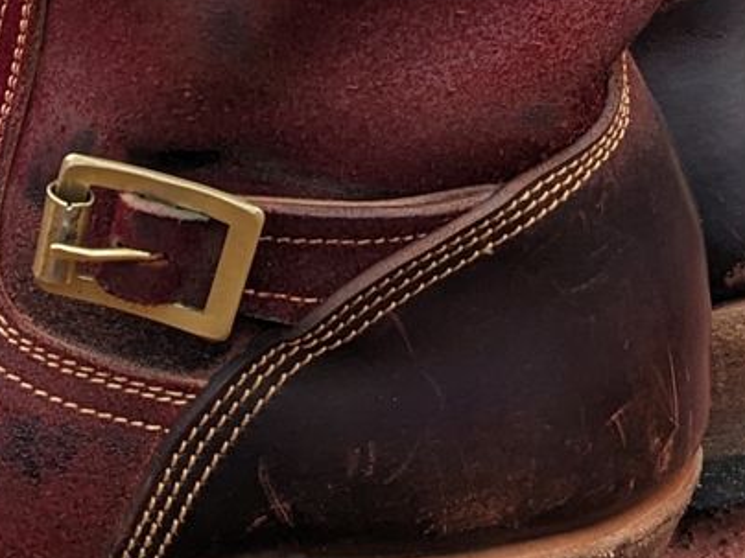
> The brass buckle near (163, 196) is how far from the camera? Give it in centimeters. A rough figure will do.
60 centimeters
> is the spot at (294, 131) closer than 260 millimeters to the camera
No
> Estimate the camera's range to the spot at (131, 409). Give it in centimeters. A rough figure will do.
61 centimeters
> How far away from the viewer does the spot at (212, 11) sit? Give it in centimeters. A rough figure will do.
59 centimeters
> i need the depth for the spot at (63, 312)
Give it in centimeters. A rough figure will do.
61 centimeters
